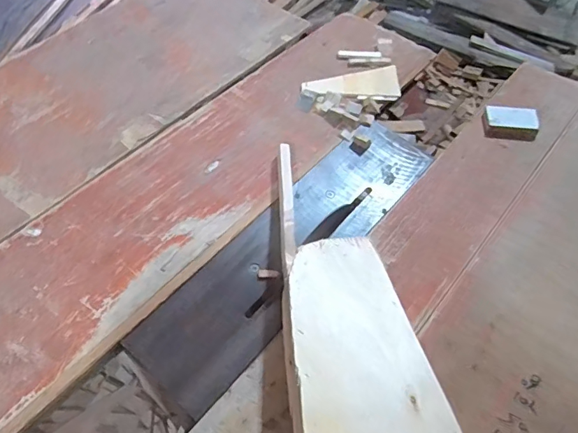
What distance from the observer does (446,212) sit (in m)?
0.768

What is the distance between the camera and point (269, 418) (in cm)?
57.5

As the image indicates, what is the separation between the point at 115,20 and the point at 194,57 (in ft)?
0.794

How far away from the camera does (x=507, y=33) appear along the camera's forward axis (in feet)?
7.728

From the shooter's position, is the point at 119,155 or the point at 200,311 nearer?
the point at 200,311

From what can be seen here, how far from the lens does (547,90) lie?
0.957m

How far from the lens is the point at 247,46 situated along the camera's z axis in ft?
3.378

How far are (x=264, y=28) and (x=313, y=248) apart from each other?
65.3 cm

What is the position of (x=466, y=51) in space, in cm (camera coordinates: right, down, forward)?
(90.8, -84.4, 232.6)

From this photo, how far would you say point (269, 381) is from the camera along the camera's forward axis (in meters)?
0.602

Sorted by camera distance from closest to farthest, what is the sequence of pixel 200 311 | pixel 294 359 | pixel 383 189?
pixel 294 359 → pixel 200 311 → pixel 383 189

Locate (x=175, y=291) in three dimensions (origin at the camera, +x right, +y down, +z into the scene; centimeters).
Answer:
(-16.6, 11.0, 66.3)

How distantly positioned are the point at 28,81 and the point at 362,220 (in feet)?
2.369

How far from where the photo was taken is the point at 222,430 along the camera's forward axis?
0.566 metres

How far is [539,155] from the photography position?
0.858 meters

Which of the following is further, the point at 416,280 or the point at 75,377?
the point at 416,280

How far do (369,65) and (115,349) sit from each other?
75.3 cm

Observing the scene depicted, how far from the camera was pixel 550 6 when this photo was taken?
2364mm

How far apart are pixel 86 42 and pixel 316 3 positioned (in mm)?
1717

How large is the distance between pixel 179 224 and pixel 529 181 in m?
0.625

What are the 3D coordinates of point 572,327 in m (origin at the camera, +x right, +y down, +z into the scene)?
(0.406, 0.159, 0.650)

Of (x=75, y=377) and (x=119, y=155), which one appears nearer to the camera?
(x=75, y=377)

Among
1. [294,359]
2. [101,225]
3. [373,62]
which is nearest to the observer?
[294,359]
